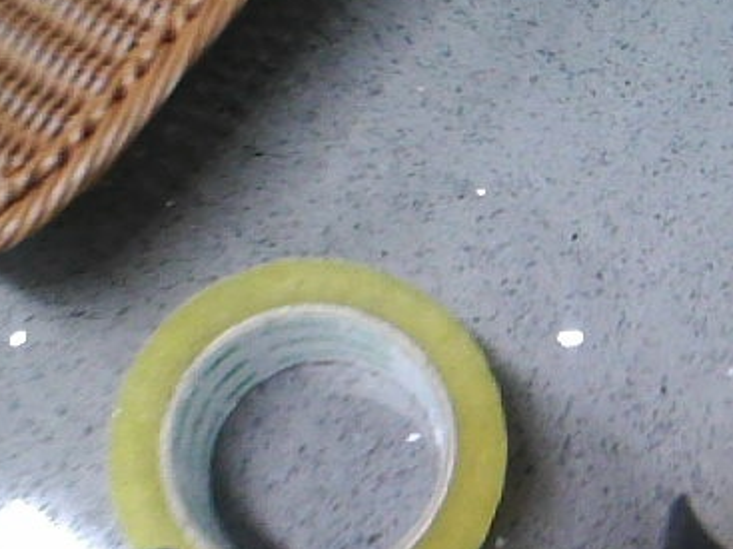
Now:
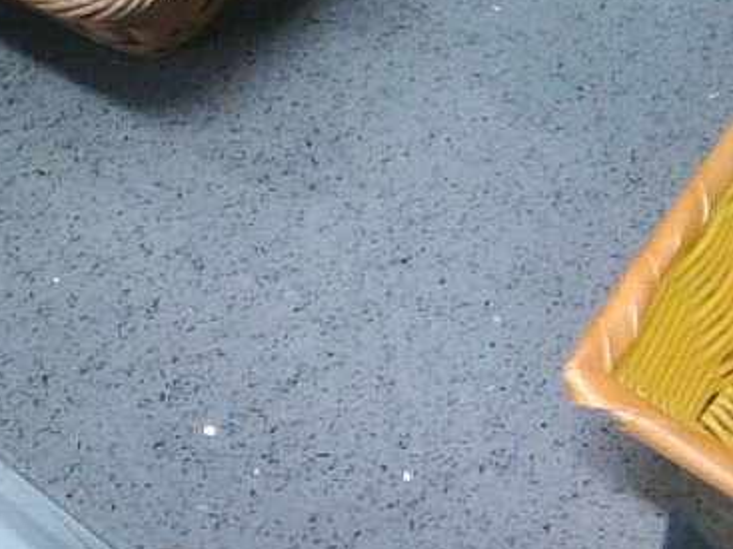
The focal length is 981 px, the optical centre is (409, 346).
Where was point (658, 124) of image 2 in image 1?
[697, 338]
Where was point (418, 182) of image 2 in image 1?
[390, 419]
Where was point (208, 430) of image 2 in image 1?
out of view
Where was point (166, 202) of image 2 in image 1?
[71, 443]
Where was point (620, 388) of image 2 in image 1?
out of view
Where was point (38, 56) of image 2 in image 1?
out of view
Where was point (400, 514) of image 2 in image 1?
out of view
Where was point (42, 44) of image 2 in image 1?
out of view
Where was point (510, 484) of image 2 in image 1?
out of view
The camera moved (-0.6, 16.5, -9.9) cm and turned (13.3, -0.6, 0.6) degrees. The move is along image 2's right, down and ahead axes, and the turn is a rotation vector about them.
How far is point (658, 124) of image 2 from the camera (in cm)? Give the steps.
In image 1: (697, 338)
Lens distortion: small
Corrected for the turn = (697, 338) rotated by (-13.3, 0.6, -0.6) degrees = (717, 567)
Shift in y = 567 - 124 = 443 px
Pixels from centre = 567 - 346 = 221 px
Depth = (focal length * move down - pixels from centre * move ahead) / shift = (981 * 16.5 - 221 * (-9.9)) / 443 = (16186.5 - (-2187.9)) / 443 = 18374.4 / 443 = 41.5 cm
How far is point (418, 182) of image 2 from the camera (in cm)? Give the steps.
In image 1: (390, 419)
Lens distortion: small
Corrected for the turn = (390, 419) rotated by (-13.3, 0.6, -0.6) degrees = (402, 656)
Shift in y = 656 - 182 = 474 px
Pixels from centre = 656 - 346 = 310 px
Depth = (focal length * move down - pixels from centre * move ahead) / shift = (981 * 16.5 - 310 * (-9.9)) / 474 = (16186.5 - (-3069)) / 474 = 19255.5 / 474 = 40.6 cm
